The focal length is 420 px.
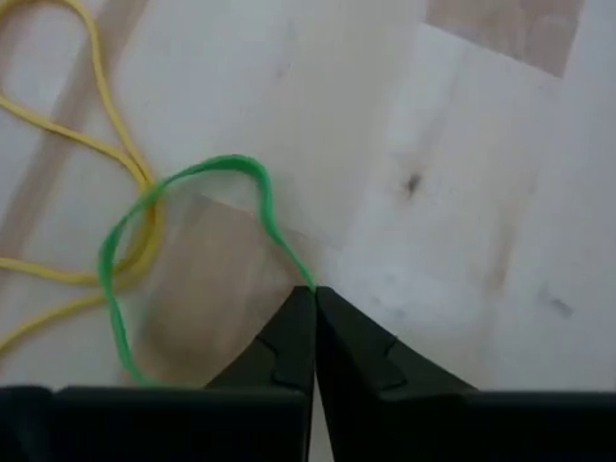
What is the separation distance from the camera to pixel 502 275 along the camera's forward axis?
0.378 feet

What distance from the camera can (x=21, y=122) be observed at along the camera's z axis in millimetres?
98

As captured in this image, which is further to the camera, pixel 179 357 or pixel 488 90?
pixel 488 90

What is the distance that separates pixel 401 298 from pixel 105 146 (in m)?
0.084

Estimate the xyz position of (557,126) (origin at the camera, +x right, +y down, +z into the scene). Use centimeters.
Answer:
(7.0, -2.9, 12.2)

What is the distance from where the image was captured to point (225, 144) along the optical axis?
0.348 ft

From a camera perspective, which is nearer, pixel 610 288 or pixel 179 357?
pixel 179 357

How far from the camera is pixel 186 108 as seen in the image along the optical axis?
0.105 metres

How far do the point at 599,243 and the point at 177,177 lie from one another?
11.6 centimetres

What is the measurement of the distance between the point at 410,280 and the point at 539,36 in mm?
80

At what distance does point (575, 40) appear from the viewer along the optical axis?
12.6 centimetres

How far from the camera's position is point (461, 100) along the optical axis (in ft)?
0.388

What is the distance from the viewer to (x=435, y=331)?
11.1 centimetres

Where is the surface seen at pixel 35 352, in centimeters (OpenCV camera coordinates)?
(-6.5, 2.9, 9.4)

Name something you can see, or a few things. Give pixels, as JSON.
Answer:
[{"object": "yellow rubber band", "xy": [4, 257]}, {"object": "green rubber band", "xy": [171, 244]}]

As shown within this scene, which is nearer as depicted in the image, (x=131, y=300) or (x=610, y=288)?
(x=131, y=300)

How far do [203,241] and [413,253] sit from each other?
0.179ft

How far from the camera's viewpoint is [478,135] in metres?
0.118
